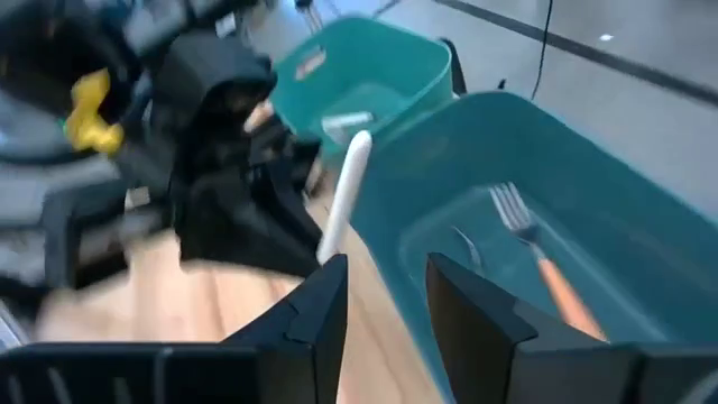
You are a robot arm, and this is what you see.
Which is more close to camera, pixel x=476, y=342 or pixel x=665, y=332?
pixel x=476, y=342
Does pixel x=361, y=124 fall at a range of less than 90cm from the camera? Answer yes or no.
yes
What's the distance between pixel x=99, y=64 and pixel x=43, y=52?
2.6cm
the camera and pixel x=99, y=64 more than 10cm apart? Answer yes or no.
yes
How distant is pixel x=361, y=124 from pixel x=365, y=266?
24.1cm
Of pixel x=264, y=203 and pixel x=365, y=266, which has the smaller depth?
pixel x=264, y=203
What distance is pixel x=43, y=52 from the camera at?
17.8cm
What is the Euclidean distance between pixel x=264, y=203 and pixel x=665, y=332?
30.0cm
